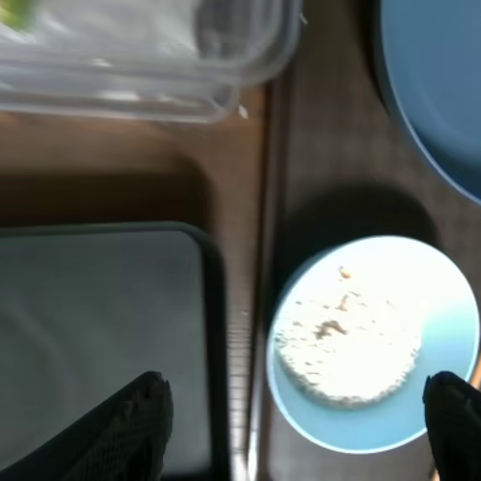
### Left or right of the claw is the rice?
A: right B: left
A

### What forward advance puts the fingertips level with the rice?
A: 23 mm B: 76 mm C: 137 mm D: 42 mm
C

